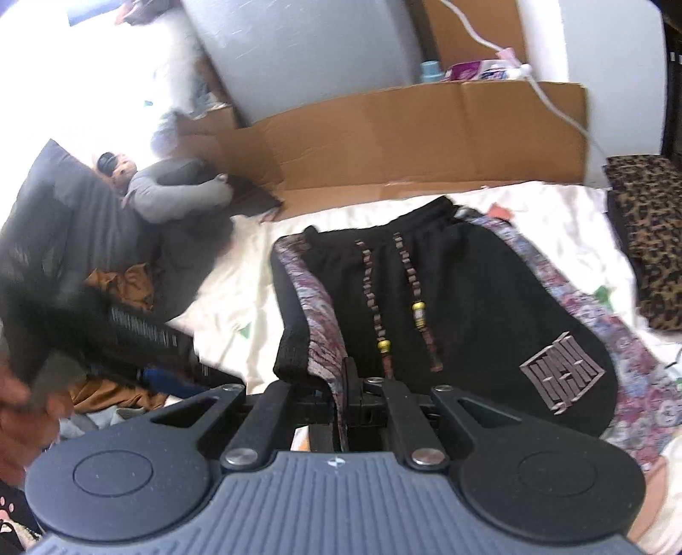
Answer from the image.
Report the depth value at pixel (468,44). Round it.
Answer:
approximately 57 cm
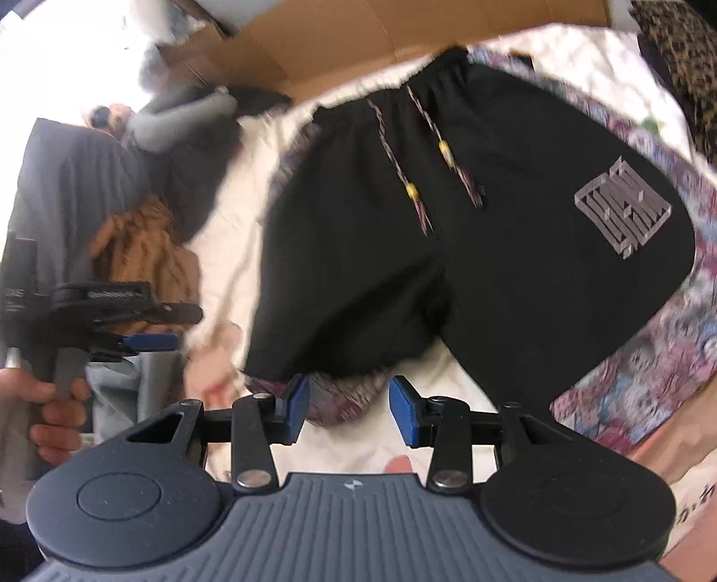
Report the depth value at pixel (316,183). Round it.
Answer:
approximately 43 cm
